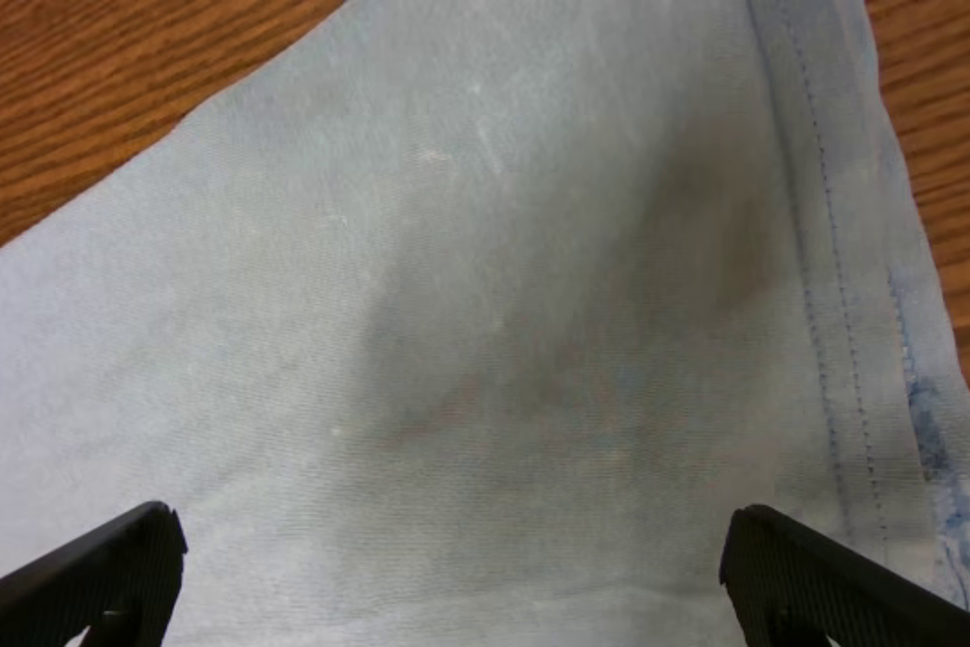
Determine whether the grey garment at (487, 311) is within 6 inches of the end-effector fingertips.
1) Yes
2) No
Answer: 1)
